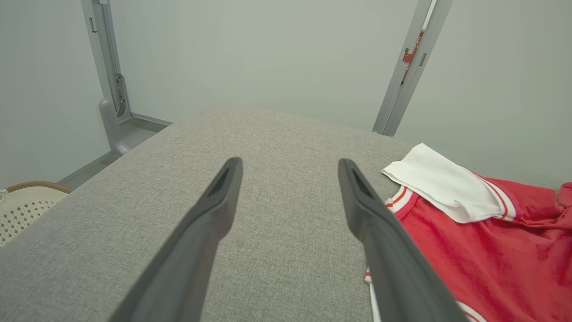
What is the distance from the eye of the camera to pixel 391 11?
2.012ft

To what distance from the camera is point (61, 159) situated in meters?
0.597

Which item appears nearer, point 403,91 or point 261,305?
point 261,305

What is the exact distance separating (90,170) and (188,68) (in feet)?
1.476

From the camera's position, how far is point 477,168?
1.347 ft

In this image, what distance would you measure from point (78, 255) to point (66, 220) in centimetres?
5.6

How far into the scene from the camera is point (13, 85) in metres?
0.454

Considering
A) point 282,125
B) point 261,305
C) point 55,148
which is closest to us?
point 261,305

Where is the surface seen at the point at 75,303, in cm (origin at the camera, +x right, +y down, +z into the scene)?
(-15.9, 10.8, 17.4)

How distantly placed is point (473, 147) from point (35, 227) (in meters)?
0.982

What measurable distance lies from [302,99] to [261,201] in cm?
58.3

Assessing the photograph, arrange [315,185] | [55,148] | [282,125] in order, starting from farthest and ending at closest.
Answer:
[55,148] → [282,125] → [315,185]

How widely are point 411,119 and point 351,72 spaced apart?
239 mm

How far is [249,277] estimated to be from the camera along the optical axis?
204 millimetres

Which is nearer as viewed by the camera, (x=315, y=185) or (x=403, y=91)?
(x=315, y=185)

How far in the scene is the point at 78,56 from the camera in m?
0.562

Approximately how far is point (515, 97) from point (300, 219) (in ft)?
2.516

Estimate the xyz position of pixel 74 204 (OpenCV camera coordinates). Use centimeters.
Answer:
(-22.9, 4.7, 25.1)

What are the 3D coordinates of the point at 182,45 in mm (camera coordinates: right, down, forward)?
(-352, -393, 789)

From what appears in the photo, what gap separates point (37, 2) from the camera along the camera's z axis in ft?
1.464

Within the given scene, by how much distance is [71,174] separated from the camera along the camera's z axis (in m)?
0.636

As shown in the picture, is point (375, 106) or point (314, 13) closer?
point (314, 13)

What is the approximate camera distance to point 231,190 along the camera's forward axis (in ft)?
0.287
